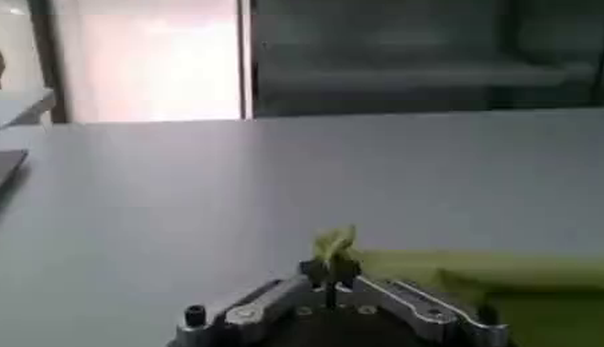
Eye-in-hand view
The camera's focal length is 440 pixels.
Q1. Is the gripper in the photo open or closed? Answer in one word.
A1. Closed

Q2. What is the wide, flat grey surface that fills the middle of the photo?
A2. A tabletop

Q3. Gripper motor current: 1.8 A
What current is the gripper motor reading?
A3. 1.8 A

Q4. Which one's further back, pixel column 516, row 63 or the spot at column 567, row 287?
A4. pixel column 516, row 63

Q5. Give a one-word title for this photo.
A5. Gripping

